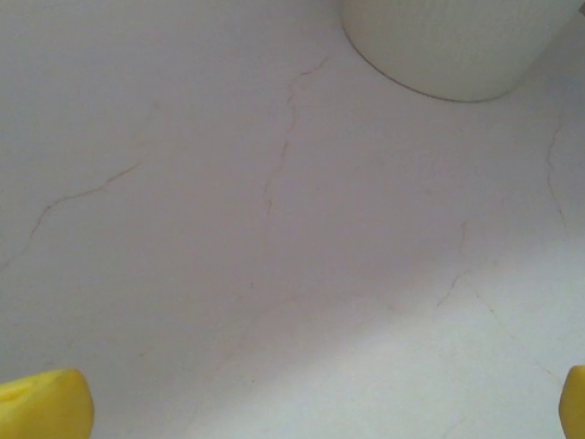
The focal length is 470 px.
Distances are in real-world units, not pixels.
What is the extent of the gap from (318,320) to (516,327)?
153mm

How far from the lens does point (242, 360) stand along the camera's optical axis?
30.1 centimetres

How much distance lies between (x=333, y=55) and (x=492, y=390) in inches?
13.55

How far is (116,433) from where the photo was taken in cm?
26.8

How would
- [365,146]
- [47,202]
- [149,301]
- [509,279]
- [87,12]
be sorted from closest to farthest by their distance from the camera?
[149,301] → [47,202] → [509,279] → [365,146] → [87,12]

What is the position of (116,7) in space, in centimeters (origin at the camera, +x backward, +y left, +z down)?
(-46.4, 17.2, -20.7)

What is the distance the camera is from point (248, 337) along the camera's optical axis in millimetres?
310

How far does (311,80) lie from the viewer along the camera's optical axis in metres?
0.454

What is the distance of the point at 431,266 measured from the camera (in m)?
0.362

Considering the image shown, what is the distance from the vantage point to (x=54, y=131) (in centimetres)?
37.3

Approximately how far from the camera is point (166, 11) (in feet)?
1.552

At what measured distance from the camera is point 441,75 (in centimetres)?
44.5

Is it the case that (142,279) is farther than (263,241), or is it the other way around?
(263,241)

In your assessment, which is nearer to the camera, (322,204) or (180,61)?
(322,204)

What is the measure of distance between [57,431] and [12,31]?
44.4cm

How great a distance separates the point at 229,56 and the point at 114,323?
274 millimetres

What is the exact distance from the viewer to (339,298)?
335 millimetres

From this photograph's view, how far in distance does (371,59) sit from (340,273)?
24.7 cm

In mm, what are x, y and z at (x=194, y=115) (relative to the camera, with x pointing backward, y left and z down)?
(-405, 84, -89)

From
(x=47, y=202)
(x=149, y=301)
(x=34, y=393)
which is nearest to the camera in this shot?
(x=34, y=393)

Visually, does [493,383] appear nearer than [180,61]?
Yes

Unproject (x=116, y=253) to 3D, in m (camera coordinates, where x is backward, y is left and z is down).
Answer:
(-0.327, 0.120, 0.023)

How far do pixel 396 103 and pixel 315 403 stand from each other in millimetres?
296
